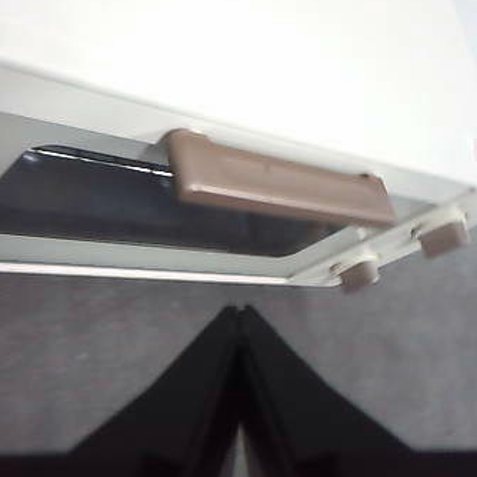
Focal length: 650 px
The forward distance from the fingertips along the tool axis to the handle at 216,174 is 13.4 cm.
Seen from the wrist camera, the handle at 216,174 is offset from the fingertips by 0.9 cm left.
